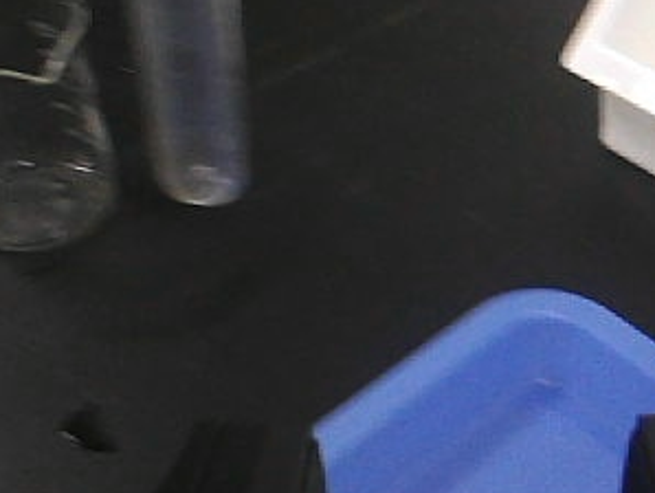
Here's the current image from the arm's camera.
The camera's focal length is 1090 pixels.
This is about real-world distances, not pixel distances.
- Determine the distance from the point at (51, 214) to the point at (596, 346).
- As the crow flies, the point at (51, 214) to the point at (596, 346) is 24.7 centimeters.
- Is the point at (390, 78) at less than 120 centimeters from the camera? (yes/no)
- Yes.
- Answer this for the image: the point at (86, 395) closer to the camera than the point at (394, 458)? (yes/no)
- No.
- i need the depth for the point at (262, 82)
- Measured from the camera, the point at (262, 82) is 62.3 centimeters away.
